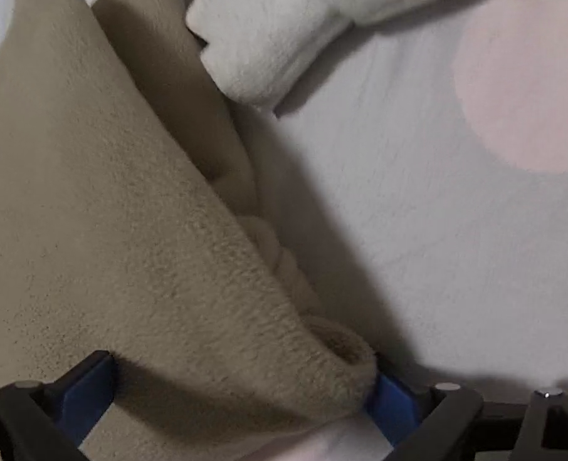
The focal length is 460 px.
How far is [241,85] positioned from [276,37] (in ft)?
0.073

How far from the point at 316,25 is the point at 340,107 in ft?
0.106

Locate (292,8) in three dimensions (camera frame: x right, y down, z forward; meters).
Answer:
(0.004, -0.078, 0.154)

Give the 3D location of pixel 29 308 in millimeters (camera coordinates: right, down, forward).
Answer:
(-92, 28, 152)

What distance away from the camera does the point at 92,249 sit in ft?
0.451

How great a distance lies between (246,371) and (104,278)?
0.053 meters

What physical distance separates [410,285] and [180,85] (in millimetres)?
121

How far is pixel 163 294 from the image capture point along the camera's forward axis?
0.126 meters

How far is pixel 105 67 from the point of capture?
14.9 centimetres

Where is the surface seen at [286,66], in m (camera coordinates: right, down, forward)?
(0.002, -0.059, 0.164)

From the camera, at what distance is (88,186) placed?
0.140 metres

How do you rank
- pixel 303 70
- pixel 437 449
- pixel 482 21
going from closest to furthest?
pixel 437 449 → pixel 482 21 → pixel 303 70

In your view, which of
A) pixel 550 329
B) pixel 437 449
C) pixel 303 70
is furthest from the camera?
pixel 303 70

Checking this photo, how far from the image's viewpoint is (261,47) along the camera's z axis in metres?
0.162

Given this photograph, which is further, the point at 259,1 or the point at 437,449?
the point at 259,1

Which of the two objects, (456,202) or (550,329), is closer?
(550,329)

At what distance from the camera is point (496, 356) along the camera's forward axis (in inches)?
5.03

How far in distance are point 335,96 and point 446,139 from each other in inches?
1.88

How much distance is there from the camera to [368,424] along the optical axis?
0.146 m

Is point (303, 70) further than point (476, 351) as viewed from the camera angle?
Yes

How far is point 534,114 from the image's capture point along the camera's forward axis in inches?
5.06

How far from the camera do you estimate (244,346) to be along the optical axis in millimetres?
116

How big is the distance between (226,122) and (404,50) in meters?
0.077
